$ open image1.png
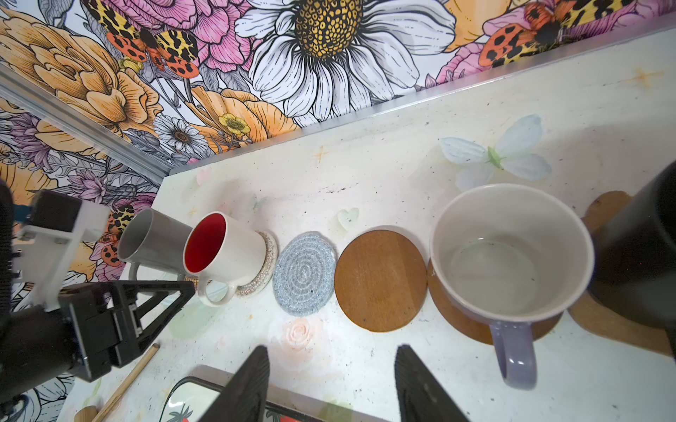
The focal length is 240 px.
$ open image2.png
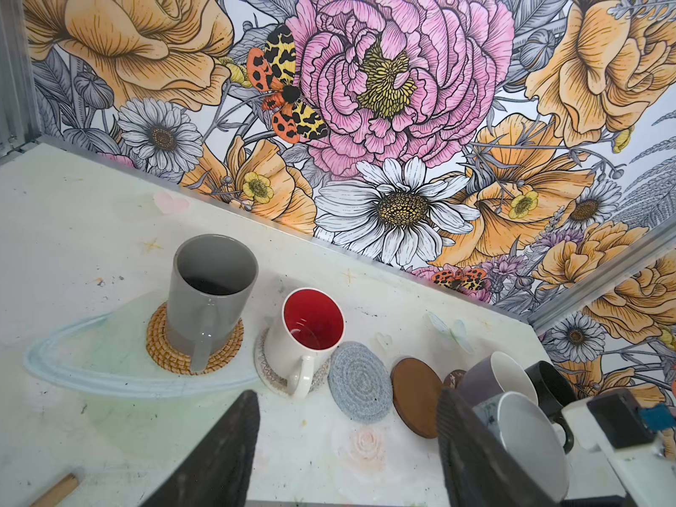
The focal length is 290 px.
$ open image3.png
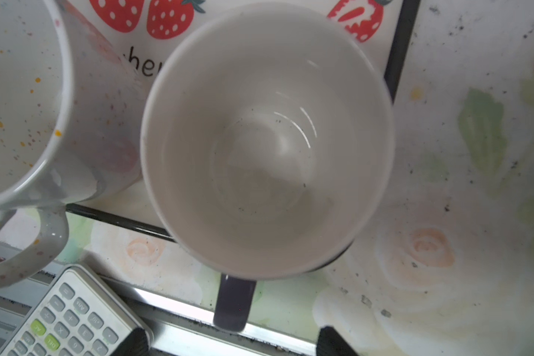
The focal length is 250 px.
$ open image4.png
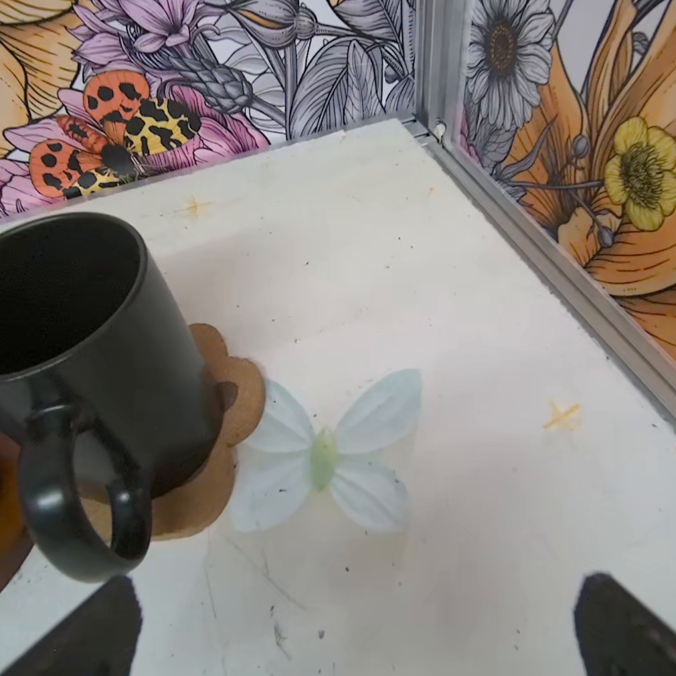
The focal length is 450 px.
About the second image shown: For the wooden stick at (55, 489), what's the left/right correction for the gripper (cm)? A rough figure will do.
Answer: 23 cm to the left, more or less.
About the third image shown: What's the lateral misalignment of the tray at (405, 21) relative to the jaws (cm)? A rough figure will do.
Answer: 10 cm to the right to line up with the tray at (405, 21).
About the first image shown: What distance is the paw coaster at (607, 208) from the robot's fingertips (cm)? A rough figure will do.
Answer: About 28 cm from the paw coaster at (607, 208).
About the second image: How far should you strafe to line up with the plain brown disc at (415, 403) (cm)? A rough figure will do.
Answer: 10 cm to the right, approximately.
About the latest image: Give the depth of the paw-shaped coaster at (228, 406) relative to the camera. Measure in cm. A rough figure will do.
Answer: 24 cm, roughly.
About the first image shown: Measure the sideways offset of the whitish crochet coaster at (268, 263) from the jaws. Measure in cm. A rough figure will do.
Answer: 9 cm to the left or so.
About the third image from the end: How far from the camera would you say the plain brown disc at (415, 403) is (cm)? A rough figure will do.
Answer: Maybe 43 cm.
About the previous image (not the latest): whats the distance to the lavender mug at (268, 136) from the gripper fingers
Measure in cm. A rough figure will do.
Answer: I estimate 12 cm.
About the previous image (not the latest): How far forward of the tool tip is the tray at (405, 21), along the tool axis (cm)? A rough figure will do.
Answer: 11 cm or so.
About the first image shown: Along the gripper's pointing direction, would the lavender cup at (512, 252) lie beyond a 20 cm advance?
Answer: no
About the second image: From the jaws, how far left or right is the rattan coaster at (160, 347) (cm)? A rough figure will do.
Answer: 21 cm to the left.
